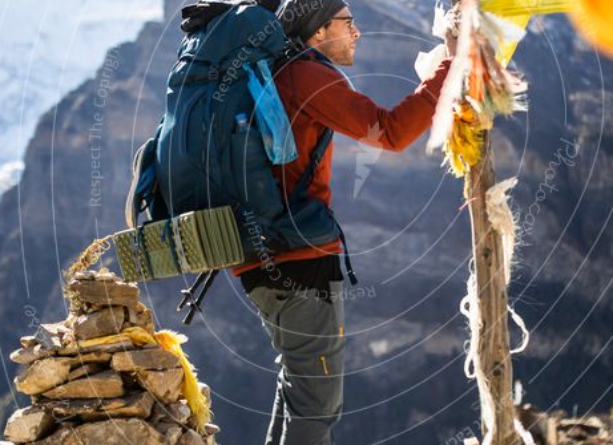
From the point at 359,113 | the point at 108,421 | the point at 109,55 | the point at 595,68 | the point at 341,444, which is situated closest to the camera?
the point at 359,113

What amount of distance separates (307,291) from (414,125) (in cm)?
83

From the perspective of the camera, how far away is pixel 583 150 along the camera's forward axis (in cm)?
5381

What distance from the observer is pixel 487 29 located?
147 inches

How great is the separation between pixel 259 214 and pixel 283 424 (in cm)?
94

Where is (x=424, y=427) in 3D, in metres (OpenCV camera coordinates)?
(9.25, 15.97, 68.21)

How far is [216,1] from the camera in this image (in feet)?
12.4

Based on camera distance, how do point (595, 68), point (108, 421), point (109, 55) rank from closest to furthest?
point (108, 421) → point (109, 55) → point (595, 68)

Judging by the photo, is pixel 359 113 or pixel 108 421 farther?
pixel 108 421

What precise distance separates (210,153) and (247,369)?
70.8m

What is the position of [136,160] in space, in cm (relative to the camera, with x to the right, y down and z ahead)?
(-79, -29, 410)

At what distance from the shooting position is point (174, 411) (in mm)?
4720

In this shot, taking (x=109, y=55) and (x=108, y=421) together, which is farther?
(x=109, y=55)

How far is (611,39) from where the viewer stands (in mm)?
4737

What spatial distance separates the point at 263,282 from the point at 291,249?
213mm

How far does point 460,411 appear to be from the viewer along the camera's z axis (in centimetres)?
6680

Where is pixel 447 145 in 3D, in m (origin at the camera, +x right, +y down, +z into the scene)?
(0.68, -0.37, 4.17)

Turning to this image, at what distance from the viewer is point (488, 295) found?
4.37 metres

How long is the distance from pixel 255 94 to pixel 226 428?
71.1 metres

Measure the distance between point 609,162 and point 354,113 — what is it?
56.6m

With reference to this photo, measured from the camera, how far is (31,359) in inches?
181

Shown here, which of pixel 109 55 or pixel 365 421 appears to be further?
pixel 365 421

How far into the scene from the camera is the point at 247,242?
3666 mm
